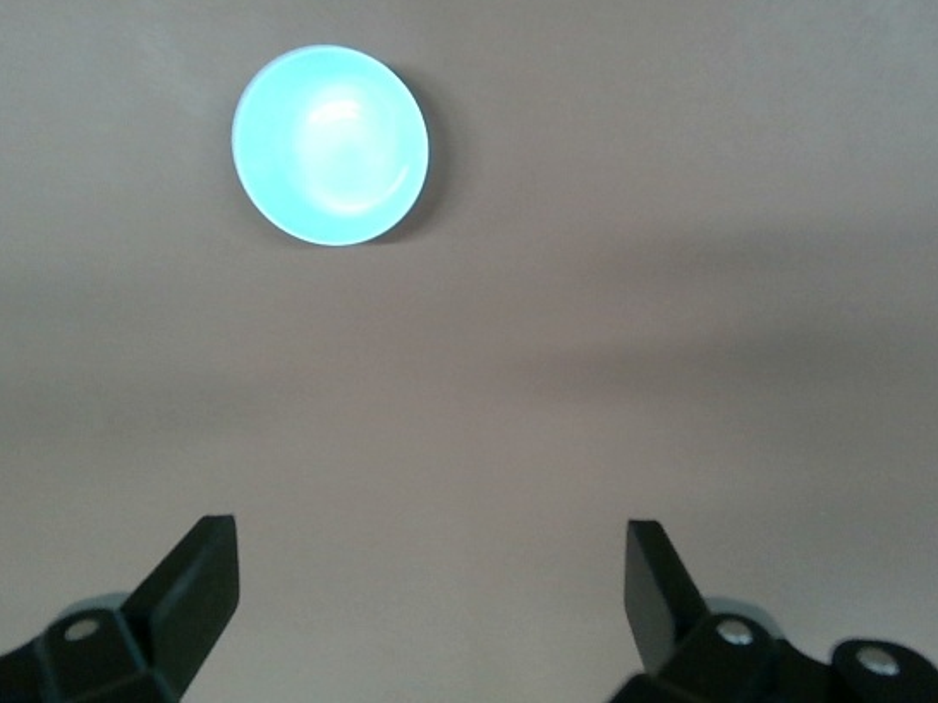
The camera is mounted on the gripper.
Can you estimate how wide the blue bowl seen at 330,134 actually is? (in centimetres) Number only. 12.5
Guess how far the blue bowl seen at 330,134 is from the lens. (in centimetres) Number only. 44.3
